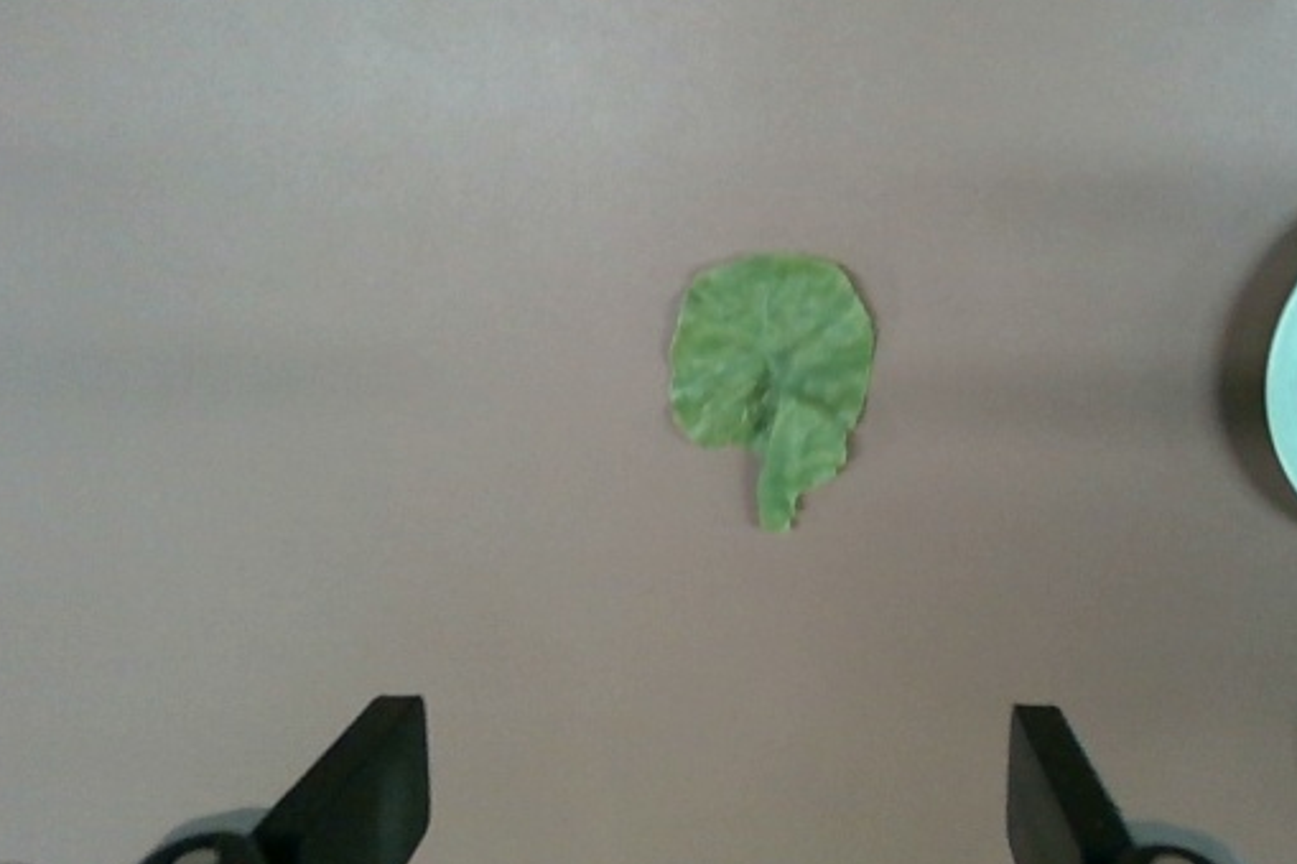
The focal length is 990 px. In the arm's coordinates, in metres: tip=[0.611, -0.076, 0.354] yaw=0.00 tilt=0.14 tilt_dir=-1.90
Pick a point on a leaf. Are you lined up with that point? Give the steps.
Leaf: at (770, 342)
Going straight down, the gripper lands at: (793, 352)
Offset right in the picture ≈ -0.011 m
Offset up in the picture ≈ 0.005 m
Picture right, in the arm's axes = (cos(yaw), sin(yaw)) = (cos(0.00), sin(0.00)) = (1.000, 0.000)
Picture up, in the arm's axes = (-sin(yaw), cos(yaw)) = (0.000, 1.000)
Move = offset right · picture right + offset up · picture up = -0.011 · (1.000, 0.000) + 0.005 · (0.000, 1.000) = (-0.011, 0.005) m
Goal = tip + move = (0.611, -0.076) + (-0.011, 0.005) = (0.600, -0.071) m
Distance to move = √((-0.011)² + 0.005²) = 0.012 m
Lined up (within 0.02 m)? 0.012 < 0.02, so yes
